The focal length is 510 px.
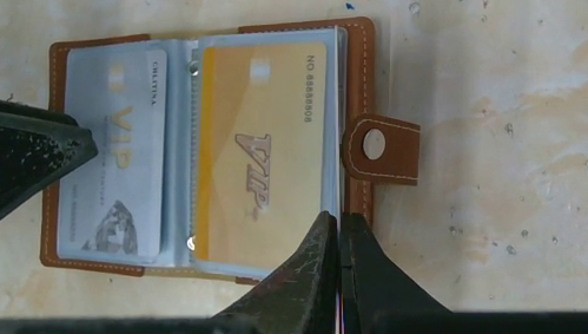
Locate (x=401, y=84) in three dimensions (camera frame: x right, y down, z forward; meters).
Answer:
(0.041, -0.031, 0.188)

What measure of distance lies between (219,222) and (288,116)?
0.165ft

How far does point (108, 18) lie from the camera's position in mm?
242

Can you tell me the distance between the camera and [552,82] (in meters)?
0.166

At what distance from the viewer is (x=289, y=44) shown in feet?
0.640

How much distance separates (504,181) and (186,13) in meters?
0.149

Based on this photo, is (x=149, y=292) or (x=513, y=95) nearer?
(x=513, y=95)

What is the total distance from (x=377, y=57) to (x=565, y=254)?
3.85 inches

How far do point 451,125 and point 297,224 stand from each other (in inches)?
2.66

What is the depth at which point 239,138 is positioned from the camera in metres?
0.202

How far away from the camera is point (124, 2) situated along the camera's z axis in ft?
0.783

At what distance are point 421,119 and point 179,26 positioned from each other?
0.114 meters

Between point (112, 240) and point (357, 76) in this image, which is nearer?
point (357, 76)

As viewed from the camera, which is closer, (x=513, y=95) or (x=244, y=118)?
(x=513, y=95)

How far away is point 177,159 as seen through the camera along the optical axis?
0.216 meters

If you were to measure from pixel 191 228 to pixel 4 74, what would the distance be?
0.135m

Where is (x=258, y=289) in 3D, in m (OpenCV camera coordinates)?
(-0.006, 0.022, 0.092)

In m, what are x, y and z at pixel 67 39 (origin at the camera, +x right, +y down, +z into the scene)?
(-0.105, -0.060, 0.252)

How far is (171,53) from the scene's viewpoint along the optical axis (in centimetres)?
22.2

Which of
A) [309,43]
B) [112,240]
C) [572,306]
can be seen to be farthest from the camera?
[112,240]

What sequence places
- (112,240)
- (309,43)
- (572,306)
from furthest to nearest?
(112,240)
(309,43)
(572,306)

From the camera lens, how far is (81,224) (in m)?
0.235

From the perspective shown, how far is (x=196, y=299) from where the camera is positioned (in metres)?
0.226
